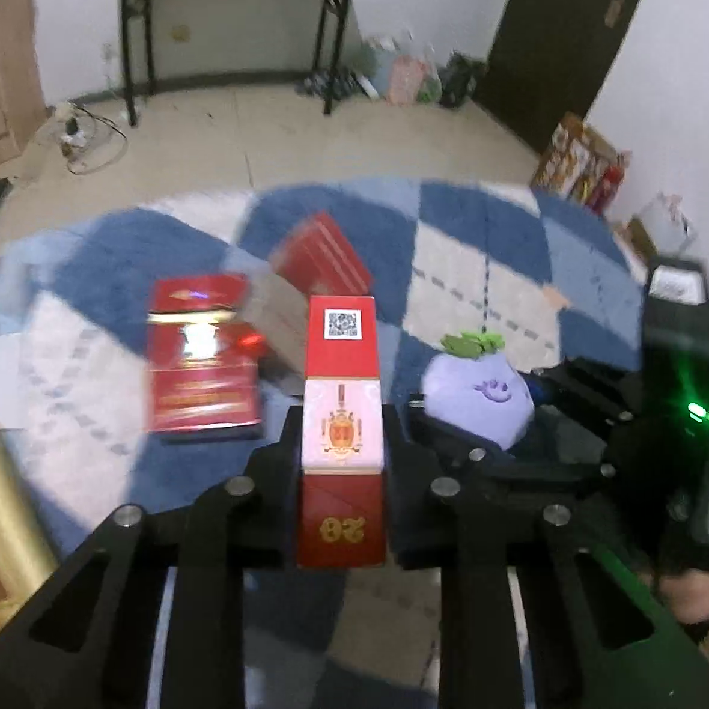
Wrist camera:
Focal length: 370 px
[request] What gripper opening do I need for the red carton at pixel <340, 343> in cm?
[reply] From the image, the width of the red carton at pixel <340, 343> is estimated at 2.2 cm.
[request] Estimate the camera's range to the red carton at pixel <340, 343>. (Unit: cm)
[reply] The distance from the camera to the red carton at pixel <340, 343> is 11.6 cm.
